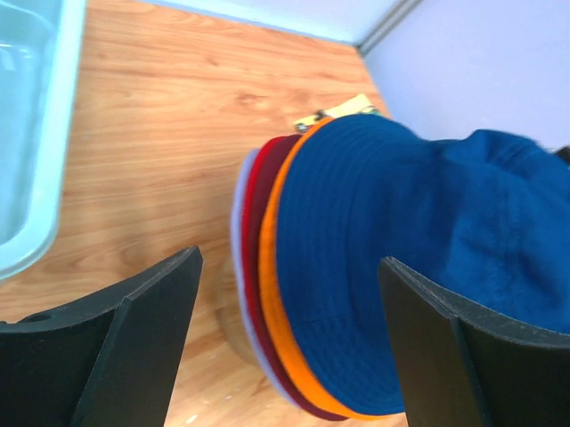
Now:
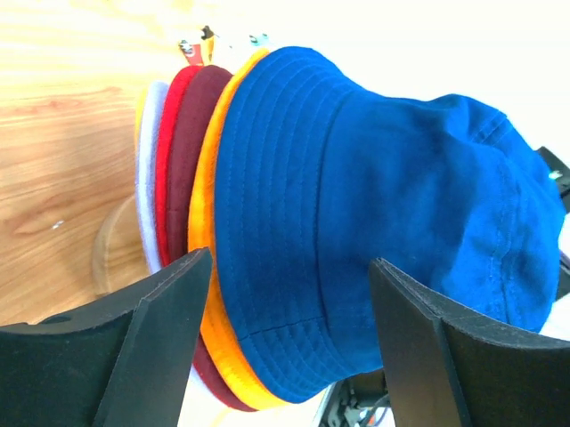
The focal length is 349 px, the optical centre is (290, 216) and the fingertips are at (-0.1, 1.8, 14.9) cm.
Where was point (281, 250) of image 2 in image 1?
[321, 256]
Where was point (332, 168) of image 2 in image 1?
[362, 193]
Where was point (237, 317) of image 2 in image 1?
[290, 309]
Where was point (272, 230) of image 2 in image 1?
[316, 241]
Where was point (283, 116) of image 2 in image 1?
[332, 160]
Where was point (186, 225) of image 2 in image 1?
[259, 239]
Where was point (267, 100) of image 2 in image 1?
[321, 150]
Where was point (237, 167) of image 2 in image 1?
[293, 197]
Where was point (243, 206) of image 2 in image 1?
[296, 224]
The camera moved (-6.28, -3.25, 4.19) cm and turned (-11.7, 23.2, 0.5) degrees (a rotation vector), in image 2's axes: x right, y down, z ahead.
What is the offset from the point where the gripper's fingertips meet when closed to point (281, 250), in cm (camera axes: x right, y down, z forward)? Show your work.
In image 1: (321, 256)
Lens distortion: small
With the camera's turn undone = (321, 256) rotated by (11.7, -23.2, -0.5) degrees = (175, 184)
Shift in x = 175 − 281 = -106 px
Pixels from centre = 175 − 290 = -115 px
Depth = (focal length × move right − pixels from centre × move ahead) ÷ shift = (349 × (-6.28) − (-115) × 4.19) ÷ (-106) = (-2191.72 − (-481.85)) ÷ (-106) = -1709.87 ÷ (-106) = 16.1 cm
Right of the camera = (x − centre x) × depth ÷ focal length = (281 − 290) × 16.1 ÷ 349 = -0.4 cm
Down from the camera = (y − centre y) × depth ÷ focal length = (250 − 216) × 16.1 ÷ 349 = 1.6 cm
Offset = (right, down, depth) − fingertips = (-0.4, 1.6, 16.1) − (-0.1, 1.8, 14.9) = (-0.3, -0.2, 1.2) cm
Between the fingers? maybe
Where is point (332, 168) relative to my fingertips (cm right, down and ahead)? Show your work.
In image 1: (362, 193)
Lens distortion: small
With the camera's turn undone = (362, 193) rotated by (11.7, -23.2, -0.5) degrees = (218, 118)
Shift in x = 218 − 332 = -114 px
Pixels from centre = 218 − 290 = -72 px
Depth = (focal length × move right − pixels from centre × move ahead) ÷ shift = (349 × (-6.28) − (-72) × 4.19) ÷ (-114) = (-2191.72 − (-301.68)) ÷ (-114) = -1890.04 ÷ (-114) = 16.6 cm
Right of the camera = (x − centre x) × depth ÷ focal length = (332 − 290) × 16.6 ÷ 349 = 2.0 cm
Down from the camera = (y − centre y) × depth ÷ focal length = (168 − 216) × 16.6 ÷ 349 = -2.3 cm
Offset = (right, down, depth) − fingertips = (2.0, -2.3, 16.6) − (-0.1, 1.8, 14.9) = (2.1, -4.1, 1.7) cm
Between the fingers? no
